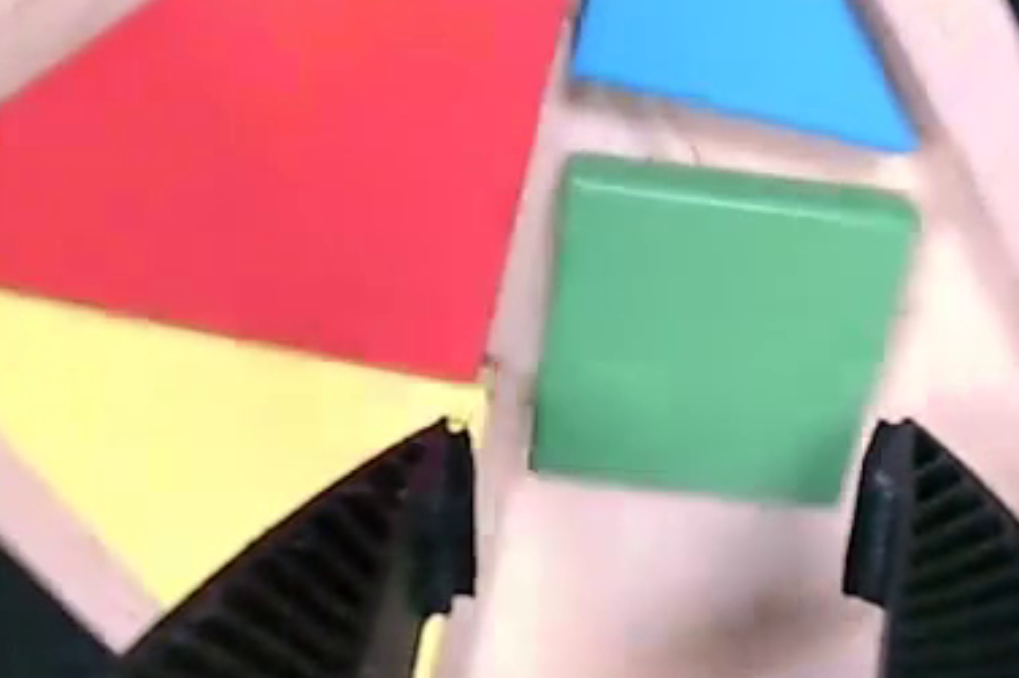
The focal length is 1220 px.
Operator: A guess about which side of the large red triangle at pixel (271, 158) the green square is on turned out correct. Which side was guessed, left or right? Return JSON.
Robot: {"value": "right"}
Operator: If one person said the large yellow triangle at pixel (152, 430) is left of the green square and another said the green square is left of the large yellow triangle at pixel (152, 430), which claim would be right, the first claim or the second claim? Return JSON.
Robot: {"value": "the first claim"}
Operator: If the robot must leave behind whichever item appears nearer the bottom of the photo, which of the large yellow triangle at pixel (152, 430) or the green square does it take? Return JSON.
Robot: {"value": "the green square"}
